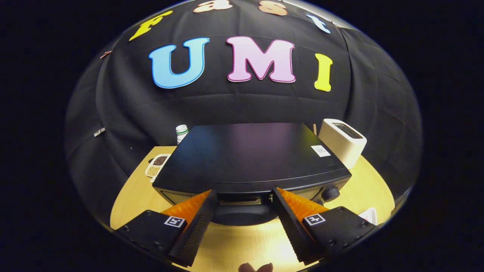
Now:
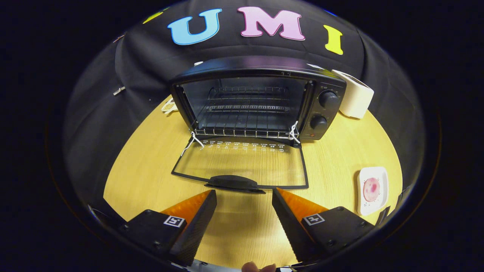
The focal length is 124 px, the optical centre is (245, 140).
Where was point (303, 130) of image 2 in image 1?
hidden
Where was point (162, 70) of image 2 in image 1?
[143, 118]
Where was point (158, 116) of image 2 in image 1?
[143, 179]
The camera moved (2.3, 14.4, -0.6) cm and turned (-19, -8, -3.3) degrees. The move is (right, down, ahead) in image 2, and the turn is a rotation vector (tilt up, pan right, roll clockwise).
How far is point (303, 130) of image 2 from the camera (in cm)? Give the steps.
Match in image 1: hidden, so can't triangulate
Depth by eye ≈ 25.7 cm
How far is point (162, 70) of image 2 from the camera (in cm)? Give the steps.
Match in image 1: (143, 118)
Lens distortion: too large to triangulate
Depth by eye ≈ 48.5 cm
